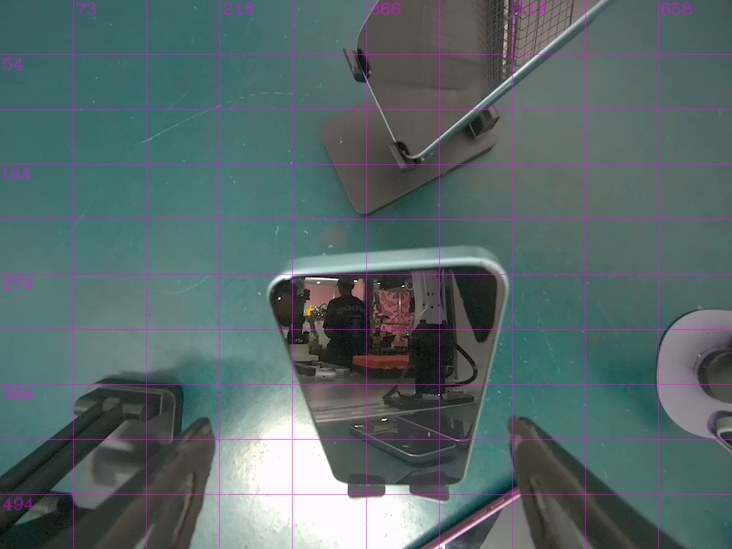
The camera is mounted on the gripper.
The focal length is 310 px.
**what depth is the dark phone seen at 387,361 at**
109mm

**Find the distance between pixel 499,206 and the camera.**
227mm

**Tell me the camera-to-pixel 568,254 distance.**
225mm

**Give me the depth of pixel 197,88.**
234mm

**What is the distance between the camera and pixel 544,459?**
83mm

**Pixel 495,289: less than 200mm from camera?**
yes

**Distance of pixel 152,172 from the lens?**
234mm

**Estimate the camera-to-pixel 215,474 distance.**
231mm

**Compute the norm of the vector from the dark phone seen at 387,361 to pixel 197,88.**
250mm

